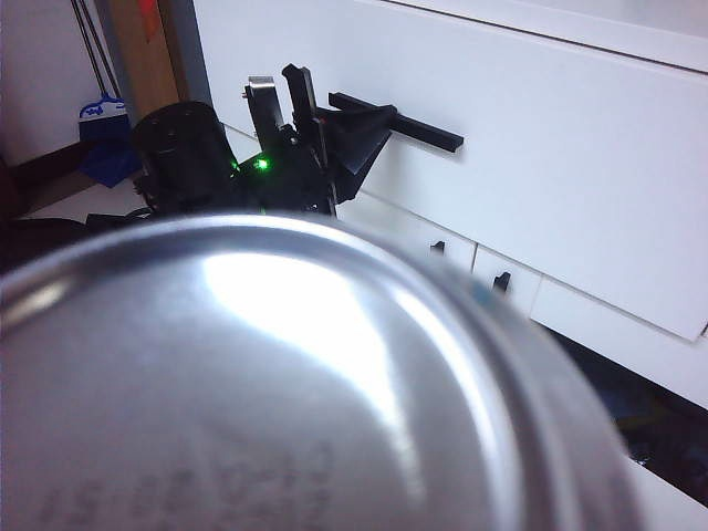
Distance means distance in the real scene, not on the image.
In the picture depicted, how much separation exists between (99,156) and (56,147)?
0.657ft

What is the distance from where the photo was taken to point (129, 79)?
5.680ft

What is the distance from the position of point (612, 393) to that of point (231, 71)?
56.2cm

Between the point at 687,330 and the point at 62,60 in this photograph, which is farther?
the point at 62,60

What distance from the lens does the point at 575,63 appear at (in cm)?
35.9

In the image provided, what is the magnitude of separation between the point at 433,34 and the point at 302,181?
164mm

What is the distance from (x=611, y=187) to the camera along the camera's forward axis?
38.7 centimetres

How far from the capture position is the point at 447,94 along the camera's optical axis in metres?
0.442

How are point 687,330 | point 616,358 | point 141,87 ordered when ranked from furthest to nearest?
point 141,87
point 616,358
point 687,330

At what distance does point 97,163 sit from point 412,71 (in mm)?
2378

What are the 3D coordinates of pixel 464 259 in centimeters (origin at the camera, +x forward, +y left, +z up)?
(52.9, -10.9, 0.5)

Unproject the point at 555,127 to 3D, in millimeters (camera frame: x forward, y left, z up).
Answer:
(393, -152, 106)

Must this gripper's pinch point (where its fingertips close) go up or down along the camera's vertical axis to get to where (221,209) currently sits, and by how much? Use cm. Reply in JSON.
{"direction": "up", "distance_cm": 7.7}

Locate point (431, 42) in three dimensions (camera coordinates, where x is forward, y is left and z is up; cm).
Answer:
(42.6, -6.0, 18.7)

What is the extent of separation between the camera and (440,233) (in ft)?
1.750

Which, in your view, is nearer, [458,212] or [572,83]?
[572,83]

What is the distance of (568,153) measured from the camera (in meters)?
0.396

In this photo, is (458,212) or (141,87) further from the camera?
(141,87)

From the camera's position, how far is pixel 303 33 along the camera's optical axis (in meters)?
0.517

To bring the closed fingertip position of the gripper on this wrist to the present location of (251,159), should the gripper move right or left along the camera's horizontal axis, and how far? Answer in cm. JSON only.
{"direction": "left", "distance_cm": 8.2}

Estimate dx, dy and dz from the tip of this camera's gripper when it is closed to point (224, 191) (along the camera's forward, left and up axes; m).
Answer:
(0.269, 0.090, 0.089)

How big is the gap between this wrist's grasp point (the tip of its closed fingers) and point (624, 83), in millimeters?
351

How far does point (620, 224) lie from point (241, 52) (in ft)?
1.492

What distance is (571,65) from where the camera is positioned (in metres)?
0.363

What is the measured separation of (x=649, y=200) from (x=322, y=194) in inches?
9.98

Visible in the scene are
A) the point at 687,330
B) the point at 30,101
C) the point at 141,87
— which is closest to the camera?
the point at 687,330

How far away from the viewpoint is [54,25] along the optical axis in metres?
2.038
